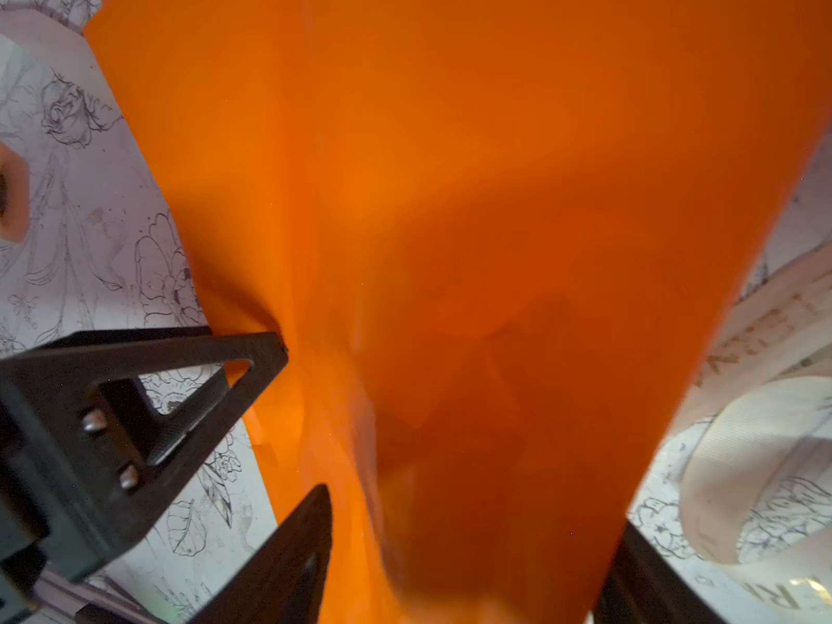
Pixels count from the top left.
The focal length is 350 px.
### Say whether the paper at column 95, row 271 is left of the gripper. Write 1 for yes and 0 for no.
1

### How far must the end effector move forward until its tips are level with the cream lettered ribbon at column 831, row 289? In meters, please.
0.041 m

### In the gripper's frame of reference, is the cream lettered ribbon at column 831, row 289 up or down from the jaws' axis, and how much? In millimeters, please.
40 mm up

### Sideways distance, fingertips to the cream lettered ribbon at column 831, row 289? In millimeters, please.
124 mm to the right

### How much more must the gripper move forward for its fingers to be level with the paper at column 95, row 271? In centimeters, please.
16.9 cm

